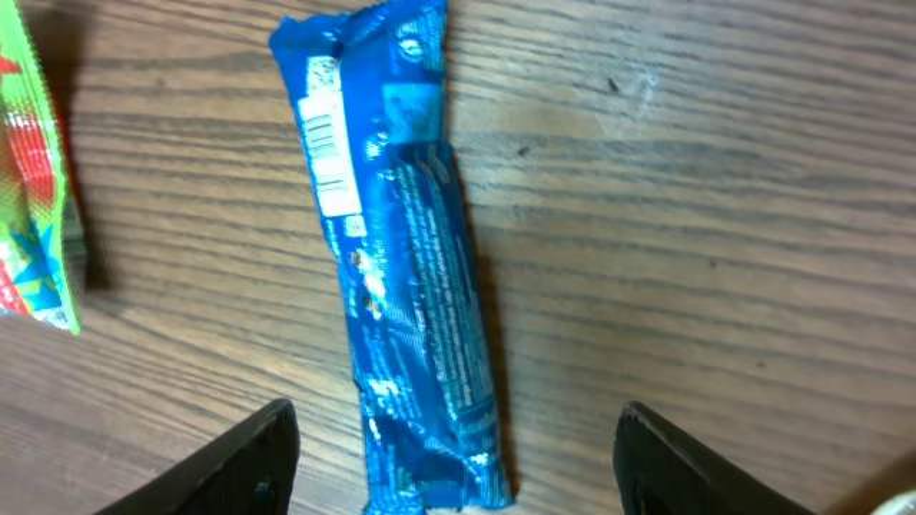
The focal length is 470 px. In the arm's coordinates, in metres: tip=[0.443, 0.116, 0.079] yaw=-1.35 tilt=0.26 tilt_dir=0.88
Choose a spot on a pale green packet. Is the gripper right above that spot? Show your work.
Pale green packet: pixel (39, 221)
Where the gripper would land: (488, 304)
Offset right in the picture ≈ -0.182 m
Offset up in the picture ≈ 0.026 m
Picture right, in the arm's axes = (cos(yaw), sin(yaw)) = (cos(-1.35), sin(-1.35)) = (0.219, -0.976)
Picture up, in the arm's axes = (-sin(yaw), cos(yaw)) = (0.976, 0.219)
Move = offset right · picture right + offset up · picture up = -0.182 · (0.219, -0.976) + 0.026 · (0.976, 0.219) = (-0.014, 0.183) m
Target = tip + move = (0.443, 0.116) + (-0.014, 0.183) = (0.429, 0.299) m
Length of the move = √((-0.014)² + 0.183²) = 0.184 m
Lined up (within 0.02 m)? 0.184 ≥ 0.02, so no
